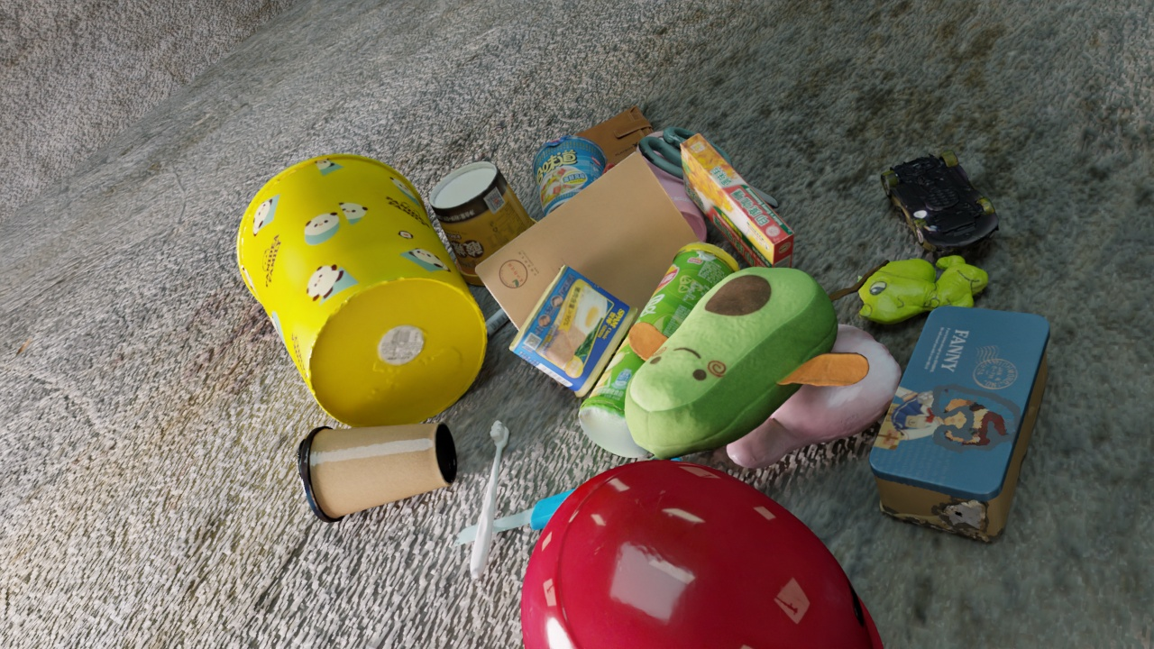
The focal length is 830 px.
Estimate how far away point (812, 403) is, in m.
0.643
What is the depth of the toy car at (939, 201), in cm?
78.4
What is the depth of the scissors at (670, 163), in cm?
92.4
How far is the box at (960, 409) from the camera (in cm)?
60.0
